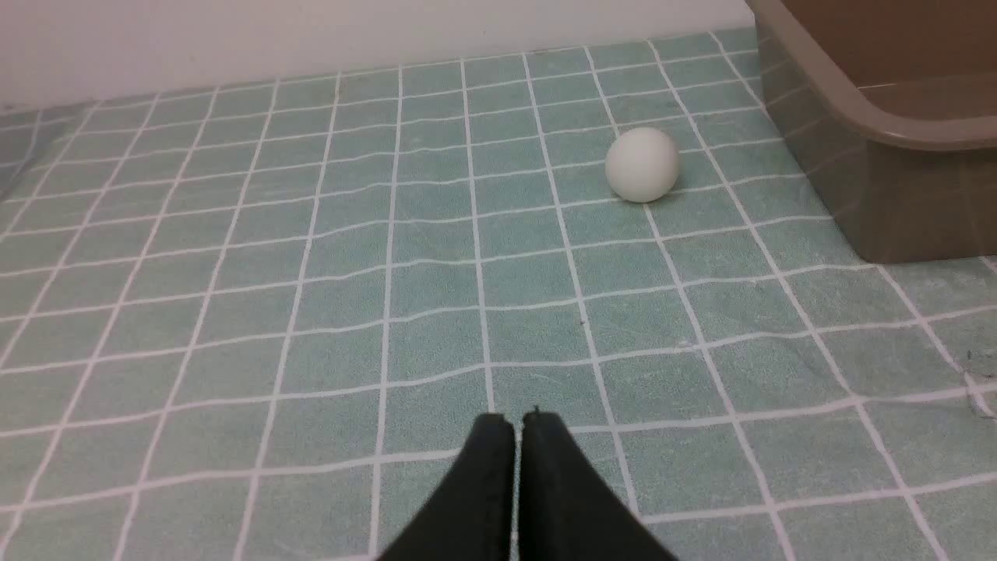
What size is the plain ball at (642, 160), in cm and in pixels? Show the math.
Real size ≈ 4.0 cm
Opposite edges: (642, 128), (642, 202)
Size in pixels = 202 − 128 = 74 px
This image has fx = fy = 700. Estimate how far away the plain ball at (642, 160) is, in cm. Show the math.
Depth = focal length × real size ÷ size in pixels = 700 × 4.0 ÷ 74 = 37.8 cm
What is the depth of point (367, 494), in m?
0.271
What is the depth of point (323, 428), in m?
0.297
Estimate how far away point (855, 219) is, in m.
0.329
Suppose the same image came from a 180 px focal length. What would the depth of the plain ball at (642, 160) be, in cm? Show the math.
Depth = focal length × real size ÷ size in pixels = 180 × 4.0 ÷ 74 = 9.7 cm
